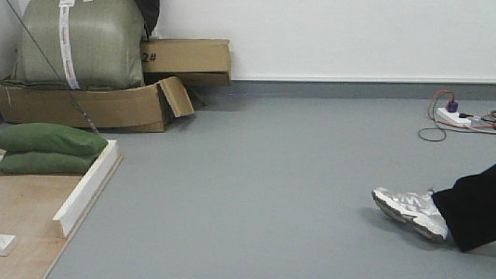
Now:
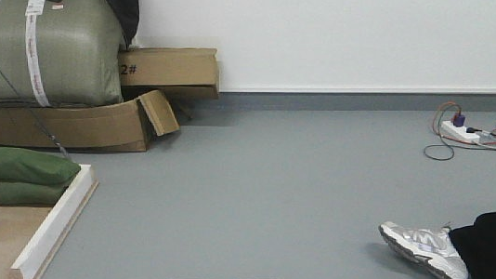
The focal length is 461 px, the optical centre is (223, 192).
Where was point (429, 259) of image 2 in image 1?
[414, 218]
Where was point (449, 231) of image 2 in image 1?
[432, 193]
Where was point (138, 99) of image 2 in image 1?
[158, 83]
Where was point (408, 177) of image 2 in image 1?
[402, 155]
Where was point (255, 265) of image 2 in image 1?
[262, 224]
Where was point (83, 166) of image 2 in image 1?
[109, 141]
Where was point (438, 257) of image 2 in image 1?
[422, 215]
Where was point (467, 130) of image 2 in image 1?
[460, 115]
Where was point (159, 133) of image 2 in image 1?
[176, 115]
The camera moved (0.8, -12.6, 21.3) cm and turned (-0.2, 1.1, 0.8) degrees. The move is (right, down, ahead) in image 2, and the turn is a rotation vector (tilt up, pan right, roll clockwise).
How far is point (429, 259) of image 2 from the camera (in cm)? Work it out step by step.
Match in image 1: (414, 218)
Lens distortion: small
Corrected for the turn = (414, 218) rotated by (0.2, -1.1, -0.8) degrees = (404, 214)
Disparity in y = 214 − 259 = -45 px
Pixels from centre = 214 − 192 = 22 px
Depth = (focal length × move down − pixels from centre × move ahead) ÷ disparity = (461 × (-12.6) − 22 × 21.3) ÷ (-45) = (-5808.6 − 468.6) ÷ (-45) = -6277.2 ÷ (-45) = 139.5 cm
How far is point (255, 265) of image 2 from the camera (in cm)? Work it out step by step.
Match in image 1: (262, 224)
Lens distortion: small
Corrected for the turn = (262, 224) rotated by (0.2, -1.1, -0.8) degrees = (254, 222)
Disparity in y = 222 − 265 = -43 px
Pixels from centre = 222 − 192 = 30 px
Depth = (focal length × move down − pixels from centre × move ahead) ÷ disparity = (461 × (-12.6) − 30 × 21.3) ÷ (-43) = (-5808.6 − 639) ÷ (-43) = -6447.6 ÷ (-43) = 149.9 cm
